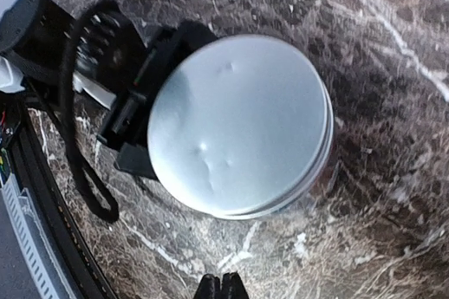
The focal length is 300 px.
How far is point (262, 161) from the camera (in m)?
0.114
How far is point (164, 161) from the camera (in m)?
0.134
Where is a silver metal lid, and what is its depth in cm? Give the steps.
Location: (241, 123)
Endpoints: (165, 188), (312, 66)
Apparent span = √((312 - 165)² + (188 - 66)²) = 191 px
Real span ≈ 8.1 cm
Distance = focal length × real span / apparent span = 300 × 8.1 / 191 = 12.7 cm
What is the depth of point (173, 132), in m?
0.137
